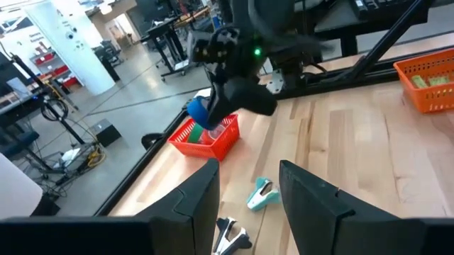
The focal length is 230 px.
To center the teal stapler remover at (265, 195) on the tool axis, the gripper moves 4.6 centimetres right and 16.3 centimetres down.
Looking down the gripper's axis, the fingertips are behind the teal stapler remover at (265, 195) by 20.4 centimetres.
